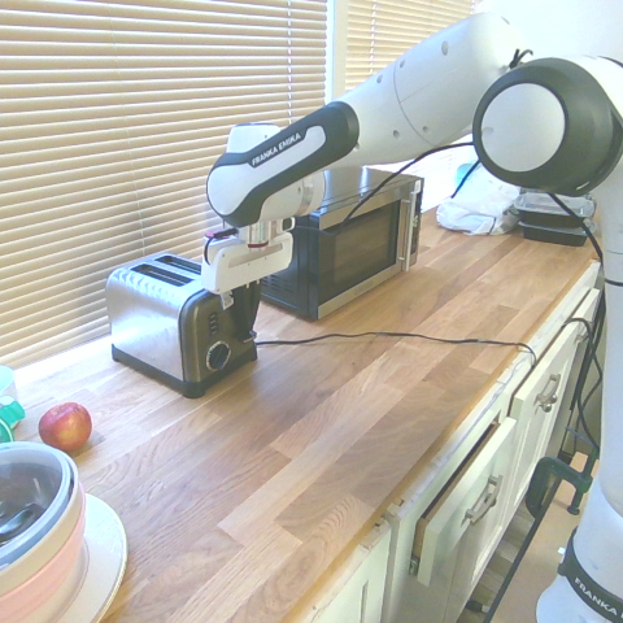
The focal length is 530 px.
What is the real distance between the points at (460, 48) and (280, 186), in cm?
24.8
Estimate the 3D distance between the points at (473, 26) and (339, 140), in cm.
16.7
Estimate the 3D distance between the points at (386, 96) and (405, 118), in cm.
3.2
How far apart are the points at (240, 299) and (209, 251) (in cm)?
13.2
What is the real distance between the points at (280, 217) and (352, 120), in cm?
20.9
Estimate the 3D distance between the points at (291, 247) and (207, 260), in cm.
19.0
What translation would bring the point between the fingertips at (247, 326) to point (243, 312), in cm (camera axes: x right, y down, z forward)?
-0.4, -2.6, -2.3
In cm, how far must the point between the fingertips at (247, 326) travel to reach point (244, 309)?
4.2
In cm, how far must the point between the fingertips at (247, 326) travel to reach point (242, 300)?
5.9
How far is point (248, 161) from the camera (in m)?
0.660
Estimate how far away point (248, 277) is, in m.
0.879
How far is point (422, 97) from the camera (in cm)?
53.3
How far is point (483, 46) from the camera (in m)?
0.489
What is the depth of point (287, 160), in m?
0.623
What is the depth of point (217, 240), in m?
0.817
